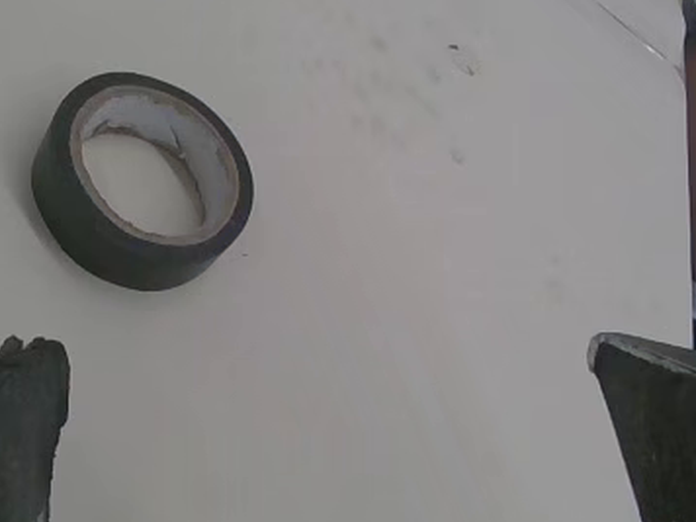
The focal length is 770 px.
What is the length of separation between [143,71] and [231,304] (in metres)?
0.069

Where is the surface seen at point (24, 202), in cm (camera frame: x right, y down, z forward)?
(-7.3, -1.3, 16.9)

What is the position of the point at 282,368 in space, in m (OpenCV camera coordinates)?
(-0.017, 0.026, 0.191)

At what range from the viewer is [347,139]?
0.801 feet

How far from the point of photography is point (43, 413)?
3.38 inches

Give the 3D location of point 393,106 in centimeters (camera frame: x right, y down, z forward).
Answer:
(1.5, -5.3, 26.6)

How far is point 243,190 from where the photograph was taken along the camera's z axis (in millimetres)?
190

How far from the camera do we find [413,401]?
0.682 ft

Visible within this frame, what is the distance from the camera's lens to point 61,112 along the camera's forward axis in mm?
169

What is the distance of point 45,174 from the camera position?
16.6 cm

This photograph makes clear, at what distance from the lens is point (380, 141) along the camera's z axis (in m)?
0.253

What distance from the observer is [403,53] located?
0.284 m

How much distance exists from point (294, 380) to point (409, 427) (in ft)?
0.114

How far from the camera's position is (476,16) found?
0.325 meters
